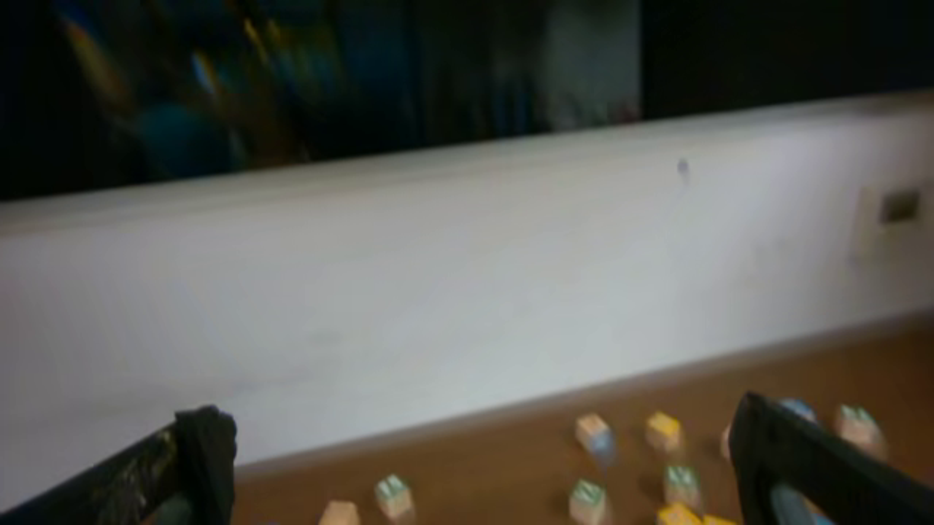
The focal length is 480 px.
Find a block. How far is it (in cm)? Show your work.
Position in the image: (663, 428)
Endpoints: (664, 414), (664, 451)
Apparent size = 451 - 414 = 37 px
Real size ~ 4.6 cm
Depth = focal length * real size / apparent size = 480 * 4.6 / 37 = 59.7 cm
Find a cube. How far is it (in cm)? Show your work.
Position in the image: (588, 496)
Endpoints: (569, 502), (606, 502)
Apparent size = 606 - 569 = 37 px
Real size ~ 3.9 cm
Depth = focal length * real size / apparent size = 480 * 3.9 / 37 = 50.6 cm
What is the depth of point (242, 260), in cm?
56.4
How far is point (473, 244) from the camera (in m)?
0.626
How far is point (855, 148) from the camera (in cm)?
72.7
